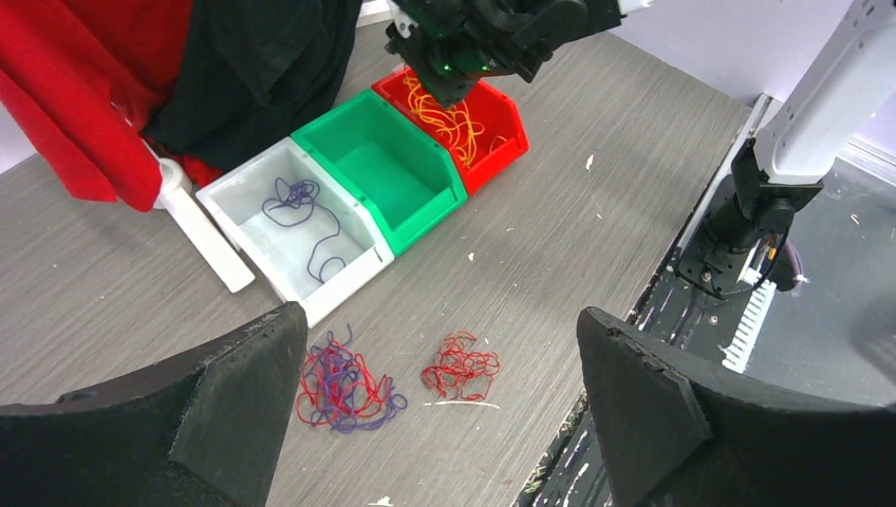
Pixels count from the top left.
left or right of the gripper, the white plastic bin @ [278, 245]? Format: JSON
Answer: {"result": "left"}
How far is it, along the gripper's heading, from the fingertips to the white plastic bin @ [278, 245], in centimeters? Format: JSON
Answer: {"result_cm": 27.4}
